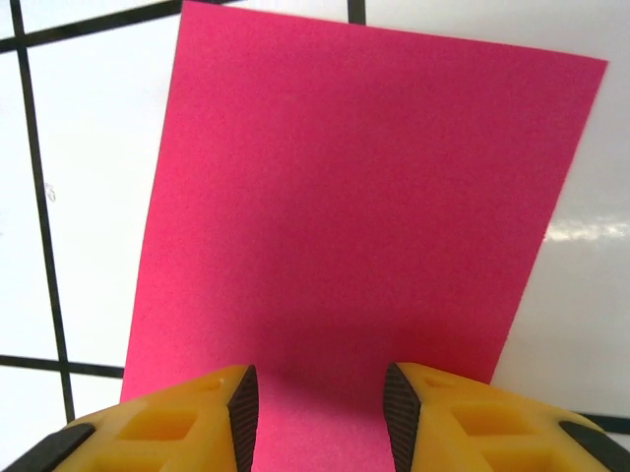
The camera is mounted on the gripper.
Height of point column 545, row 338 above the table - 0.0 cm.
